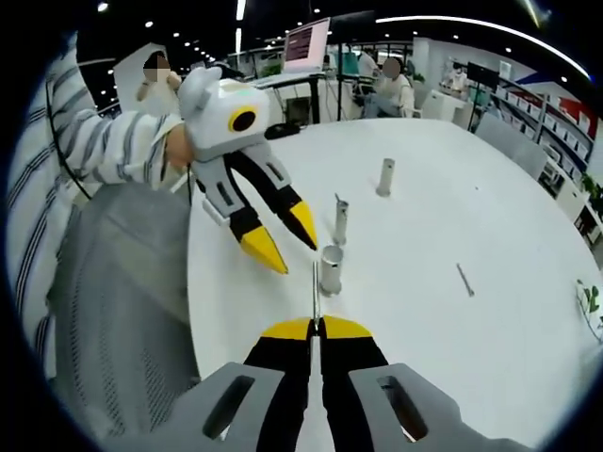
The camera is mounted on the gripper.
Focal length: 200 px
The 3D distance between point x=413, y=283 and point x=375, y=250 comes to 6.5 cm.
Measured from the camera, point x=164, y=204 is 27.9 cm away.
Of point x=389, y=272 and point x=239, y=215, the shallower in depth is point x=239, y=215.
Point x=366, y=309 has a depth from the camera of 19.5 cm.
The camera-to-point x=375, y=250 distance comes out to 24.8 cm.
